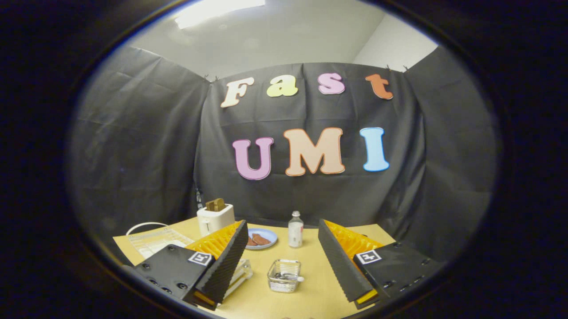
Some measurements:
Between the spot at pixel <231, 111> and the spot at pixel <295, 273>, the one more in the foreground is the spot at pixel <295, 273>.
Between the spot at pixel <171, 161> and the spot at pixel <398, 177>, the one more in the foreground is the spot at pixel <398, 177>.
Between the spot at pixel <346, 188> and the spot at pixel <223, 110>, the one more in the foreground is the spot at pixel <346, 188>.
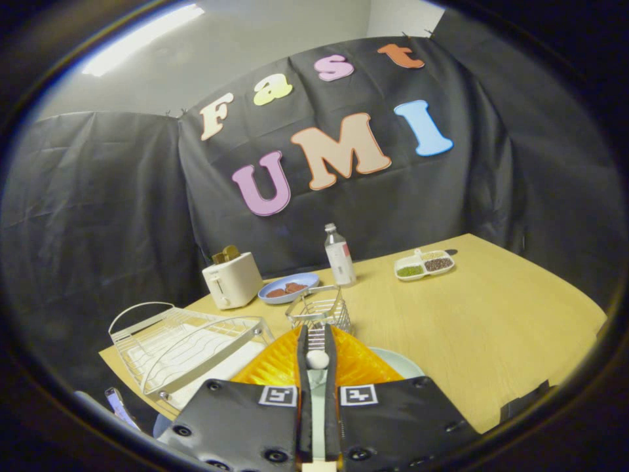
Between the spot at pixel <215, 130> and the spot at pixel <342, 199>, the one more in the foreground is the spot at pixel <342, 199>.
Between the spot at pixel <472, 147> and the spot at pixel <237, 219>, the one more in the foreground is the spot at pixel <472, 147>.
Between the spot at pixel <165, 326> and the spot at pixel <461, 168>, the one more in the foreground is the spot at pixel <165, 326>.
